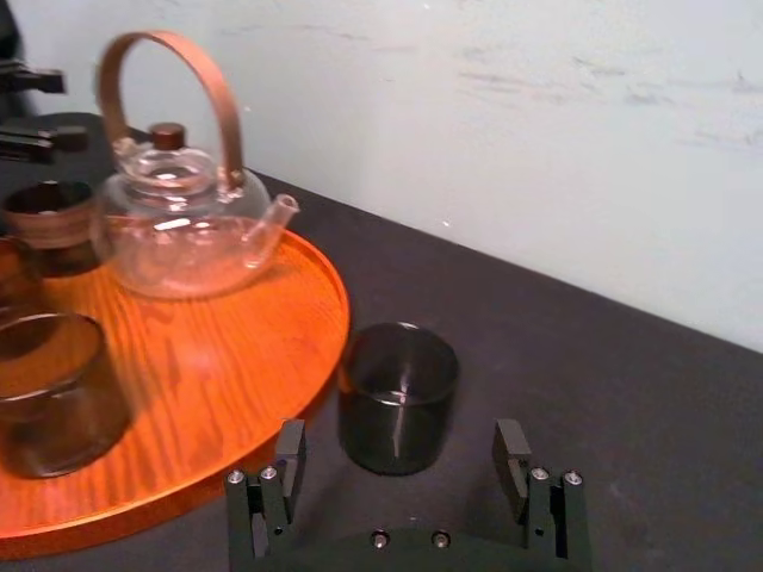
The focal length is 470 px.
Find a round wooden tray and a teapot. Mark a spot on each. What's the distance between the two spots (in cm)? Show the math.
Round wooden tray: at (212, 370), depth ≈ 31.3 cm
Teapot: at (186, 225), depth ≈ 34.4 cm
Difference in the image plane ≈ 10.6 cm
Depth difference = 34.4 - 31.3 = 3.1 cm
Straight-line distance = sqrt(difference in the image plane^2 + depth difference^2) = sqrt(10.6^2 + 3.1^2) = 11.0 cm
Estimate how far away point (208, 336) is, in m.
0.341
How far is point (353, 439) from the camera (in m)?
0.258
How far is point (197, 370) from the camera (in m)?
0.312
